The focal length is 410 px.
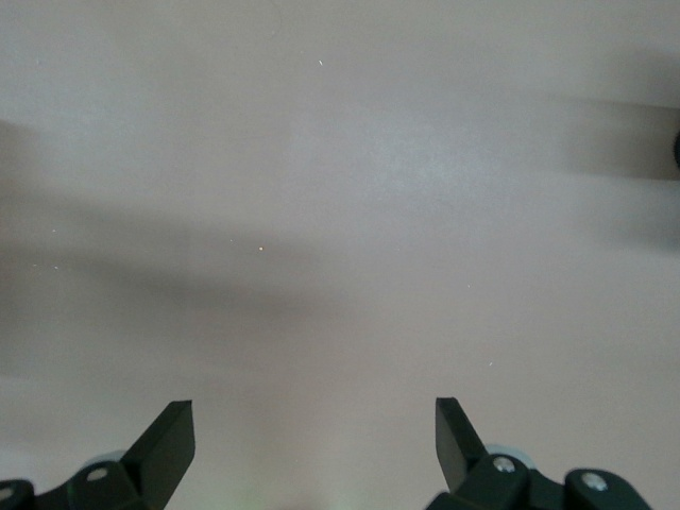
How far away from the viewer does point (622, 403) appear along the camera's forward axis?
633 mm

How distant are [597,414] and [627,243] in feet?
0.89

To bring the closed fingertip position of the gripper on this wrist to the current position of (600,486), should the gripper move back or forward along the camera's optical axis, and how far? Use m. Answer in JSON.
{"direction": "back", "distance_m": 0.070}

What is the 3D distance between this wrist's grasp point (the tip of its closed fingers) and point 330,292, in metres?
0.45

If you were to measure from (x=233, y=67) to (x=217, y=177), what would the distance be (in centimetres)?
15.4

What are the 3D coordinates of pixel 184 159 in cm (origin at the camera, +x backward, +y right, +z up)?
(-58.9, -22.8, 13.9)

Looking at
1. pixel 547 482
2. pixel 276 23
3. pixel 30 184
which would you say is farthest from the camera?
pixel 30 184

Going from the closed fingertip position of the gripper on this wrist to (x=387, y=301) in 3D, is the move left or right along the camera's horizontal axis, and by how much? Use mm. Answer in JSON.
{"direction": "right", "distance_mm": 77}

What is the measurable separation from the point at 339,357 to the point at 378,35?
466 mm

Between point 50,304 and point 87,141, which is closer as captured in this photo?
point 87,141

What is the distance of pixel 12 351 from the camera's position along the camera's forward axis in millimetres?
640

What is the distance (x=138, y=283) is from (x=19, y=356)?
233mm

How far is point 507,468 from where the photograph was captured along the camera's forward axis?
103mm

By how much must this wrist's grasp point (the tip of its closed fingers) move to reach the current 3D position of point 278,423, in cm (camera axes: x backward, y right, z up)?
(-48.7, -9.0, -20.5)

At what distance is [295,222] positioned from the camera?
1.969ft

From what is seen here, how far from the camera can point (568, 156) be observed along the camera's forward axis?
577mm

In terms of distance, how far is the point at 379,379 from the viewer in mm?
635

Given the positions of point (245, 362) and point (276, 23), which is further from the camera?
point (245, 362)

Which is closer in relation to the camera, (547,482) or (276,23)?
(547,482)

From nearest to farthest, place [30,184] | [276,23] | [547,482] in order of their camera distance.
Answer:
1. [547,482]
2. [276,23]
3. [30,184]

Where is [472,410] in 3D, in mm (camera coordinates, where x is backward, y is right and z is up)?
(-640, 203, -241)

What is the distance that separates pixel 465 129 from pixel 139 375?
61.7cm

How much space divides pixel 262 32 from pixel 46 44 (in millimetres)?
303

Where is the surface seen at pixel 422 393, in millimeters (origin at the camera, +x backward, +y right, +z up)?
(-638, 124, -213)

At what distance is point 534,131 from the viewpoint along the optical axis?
1.880ft

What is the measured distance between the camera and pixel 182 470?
139 mm

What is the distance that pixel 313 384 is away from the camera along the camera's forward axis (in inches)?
25.15
